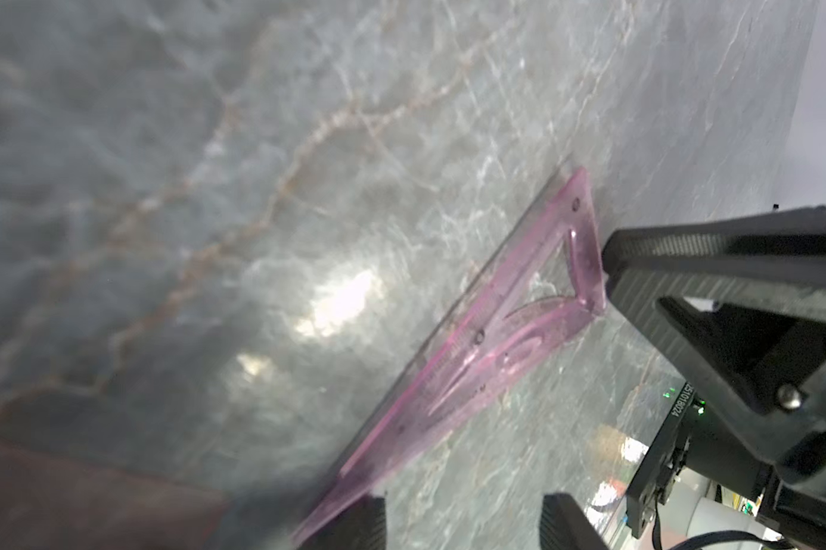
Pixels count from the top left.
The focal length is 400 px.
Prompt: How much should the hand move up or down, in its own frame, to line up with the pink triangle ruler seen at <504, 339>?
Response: up by 2.1 cm

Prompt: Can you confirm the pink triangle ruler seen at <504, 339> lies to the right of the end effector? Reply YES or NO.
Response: YES

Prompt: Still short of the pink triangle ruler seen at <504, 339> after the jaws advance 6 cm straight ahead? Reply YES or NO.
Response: NO

